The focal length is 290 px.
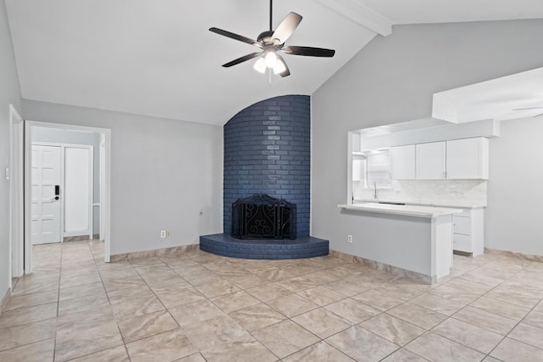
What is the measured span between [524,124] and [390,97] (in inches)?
104

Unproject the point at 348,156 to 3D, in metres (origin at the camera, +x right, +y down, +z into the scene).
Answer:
(1.28, -0.39, 4.75)

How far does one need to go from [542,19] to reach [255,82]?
3.48 metres

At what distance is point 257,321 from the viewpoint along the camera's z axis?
258 centimetres

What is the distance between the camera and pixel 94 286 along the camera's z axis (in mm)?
3513

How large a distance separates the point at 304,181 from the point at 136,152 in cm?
290

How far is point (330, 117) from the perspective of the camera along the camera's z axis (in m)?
5.04

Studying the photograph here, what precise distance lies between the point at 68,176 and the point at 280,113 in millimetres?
4524

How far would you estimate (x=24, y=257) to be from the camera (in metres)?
3.99

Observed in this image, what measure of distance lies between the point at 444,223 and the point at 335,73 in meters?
2.91

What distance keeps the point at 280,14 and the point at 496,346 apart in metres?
3.91

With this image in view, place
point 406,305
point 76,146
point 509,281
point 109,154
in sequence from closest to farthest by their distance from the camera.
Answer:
point 406,305, point 509,281, point 109,154, point 76,146

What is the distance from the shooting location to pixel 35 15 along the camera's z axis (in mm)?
3072

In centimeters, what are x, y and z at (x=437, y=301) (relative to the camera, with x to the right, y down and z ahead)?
(176, 128, 299)

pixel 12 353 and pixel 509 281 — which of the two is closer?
pixel 12 353

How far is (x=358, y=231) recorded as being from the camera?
448 centimetres

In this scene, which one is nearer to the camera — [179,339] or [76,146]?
[179,339]

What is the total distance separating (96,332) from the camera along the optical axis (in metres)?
2.41

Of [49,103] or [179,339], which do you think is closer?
[179,339]

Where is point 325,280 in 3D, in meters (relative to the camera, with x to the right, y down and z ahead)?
(0.69, 1.27, 3.66)

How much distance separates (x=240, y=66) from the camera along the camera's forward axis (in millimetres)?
4302

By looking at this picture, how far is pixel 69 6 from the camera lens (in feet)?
9.93

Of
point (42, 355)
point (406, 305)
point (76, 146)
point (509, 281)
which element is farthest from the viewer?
point (76, 146)
